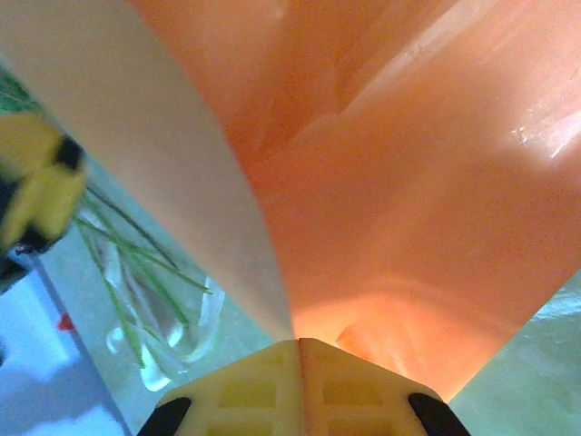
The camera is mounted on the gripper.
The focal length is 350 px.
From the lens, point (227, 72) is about 24.4 centimetres away.
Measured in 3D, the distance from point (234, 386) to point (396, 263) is 16.4 centimetres.
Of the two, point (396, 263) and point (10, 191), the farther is point (396, 263).
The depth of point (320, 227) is 23.2 centimetres.
